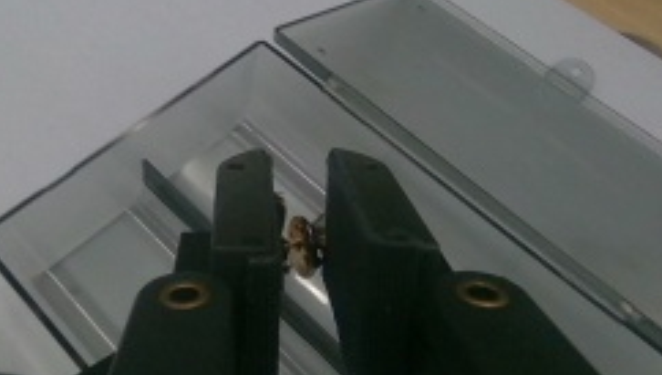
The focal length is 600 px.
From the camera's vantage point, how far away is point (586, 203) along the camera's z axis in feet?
0.875

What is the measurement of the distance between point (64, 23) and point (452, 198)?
0.194 meters

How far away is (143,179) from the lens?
215mm

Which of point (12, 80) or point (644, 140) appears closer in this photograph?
point (12, 80)

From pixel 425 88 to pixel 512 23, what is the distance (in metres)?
0.074

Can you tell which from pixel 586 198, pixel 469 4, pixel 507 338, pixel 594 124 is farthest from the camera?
pixel 469 4

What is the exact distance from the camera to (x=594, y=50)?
32.2 centimetres

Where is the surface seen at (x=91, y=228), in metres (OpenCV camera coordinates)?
(-0.088, 0.015, 0.209)

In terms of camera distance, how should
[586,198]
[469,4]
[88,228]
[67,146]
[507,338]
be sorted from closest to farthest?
[507,338] < [88,228] < [67,146] < [586,198] < [469,4]

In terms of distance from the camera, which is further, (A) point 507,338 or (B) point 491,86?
(B) point 491,86

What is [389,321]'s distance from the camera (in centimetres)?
7.7

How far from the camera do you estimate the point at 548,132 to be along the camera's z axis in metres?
0.283

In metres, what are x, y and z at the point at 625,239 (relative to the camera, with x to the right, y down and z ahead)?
(0.116, 0.020, 0.261)

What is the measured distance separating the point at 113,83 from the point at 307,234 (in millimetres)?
190

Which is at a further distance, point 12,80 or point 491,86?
point 491,86

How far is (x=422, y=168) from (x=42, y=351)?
14.3 centimetres

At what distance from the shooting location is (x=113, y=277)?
20.7 centimetres

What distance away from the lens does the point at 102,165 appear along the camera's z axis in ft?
0.613

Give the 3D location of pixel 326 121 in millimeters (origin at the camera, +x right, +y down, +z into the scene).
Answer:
(-2, -25, 228)

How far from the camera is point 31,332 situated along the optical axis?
7.59 inches

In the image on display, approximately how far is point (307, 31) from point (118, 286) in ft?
0.507

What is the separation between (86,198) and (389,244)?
5.81 inches

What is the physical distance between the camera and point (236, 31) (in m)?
0.284
